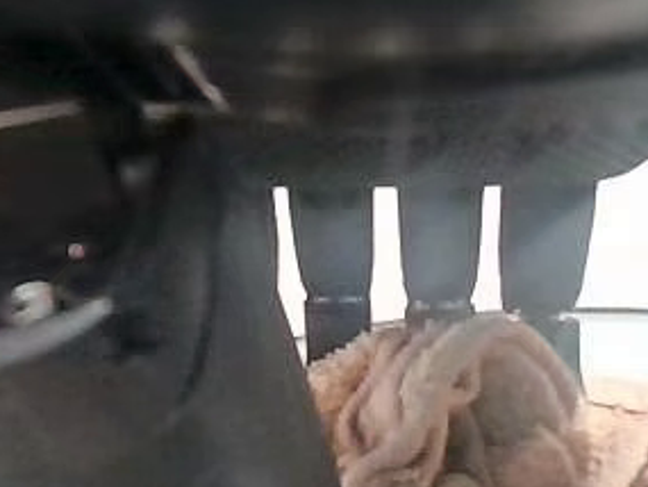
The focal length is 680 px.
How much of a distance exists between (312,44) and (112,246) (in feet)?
0.075

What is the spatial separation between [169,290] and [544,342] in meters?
0.054

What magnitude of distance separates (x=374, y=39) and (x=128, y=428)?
0.038 m

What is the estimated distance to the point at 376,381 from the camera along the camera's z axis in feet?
0.308

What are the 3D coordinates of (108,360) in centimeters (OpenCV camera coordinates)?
(-1.8, 1.0, 5.6)

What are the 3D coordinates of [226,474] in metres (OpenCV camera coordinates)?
(-0.010, 0.023, 0.065)

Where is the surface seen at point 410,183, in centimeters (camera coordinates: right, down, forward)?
(1.0, -0.6, 7.8)

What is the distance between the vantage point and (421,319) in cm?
10.3

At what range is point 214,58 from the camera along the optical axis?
5.7 cm

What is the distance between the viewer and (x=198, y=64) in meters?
0.057

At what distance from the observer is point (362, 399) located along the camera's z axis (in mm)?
92

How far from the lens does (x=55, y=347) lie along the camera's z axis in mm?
54

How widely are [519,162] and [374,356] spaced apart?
4.0 centimetres

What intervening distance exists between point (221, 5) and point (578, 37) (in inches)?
1.04

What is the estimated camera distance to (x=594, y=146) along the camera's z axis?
68 mm

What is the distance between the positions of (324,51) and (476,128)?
0.017 metres

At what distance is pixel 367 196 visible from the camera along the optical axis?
0.354ft

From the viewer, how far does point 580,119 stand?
0.063m
